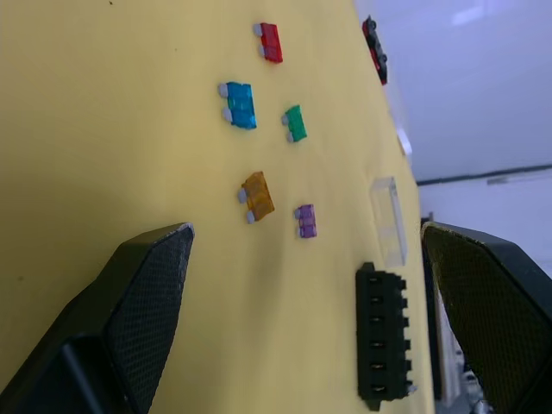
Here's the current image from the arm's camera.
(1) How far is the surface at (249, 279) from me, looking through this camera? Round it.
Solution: 14 cm from the camera.
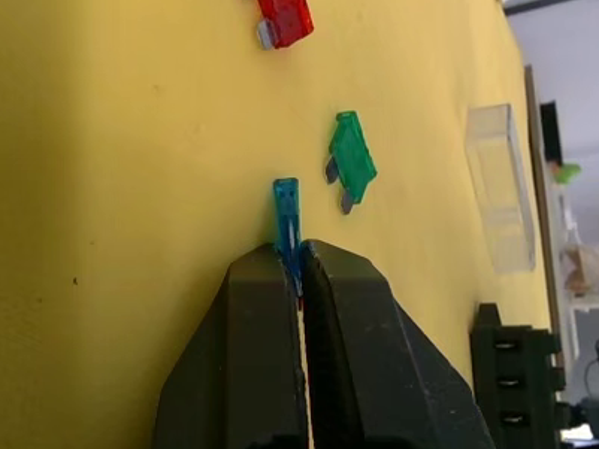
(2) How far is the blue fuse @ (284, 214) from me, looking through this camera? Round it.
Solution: 11 cm from the camera.
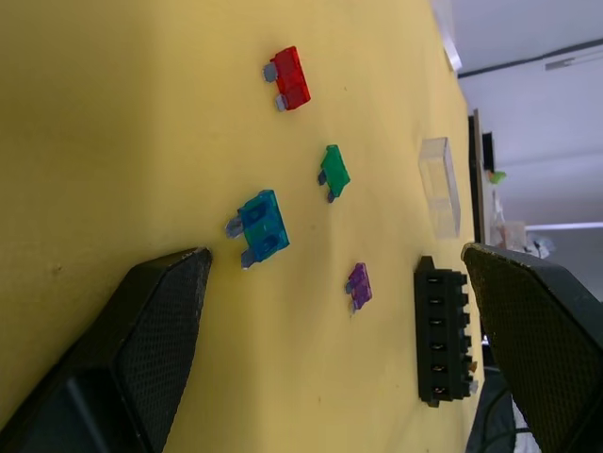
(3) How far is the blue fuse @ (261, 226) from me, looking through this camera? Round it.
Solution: 11 cm from the camera.
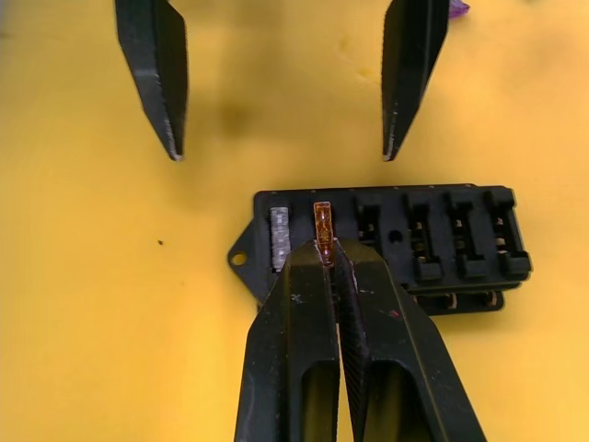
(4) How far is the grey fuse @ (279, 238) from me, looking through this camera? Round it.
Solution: 12 cm from the camera.
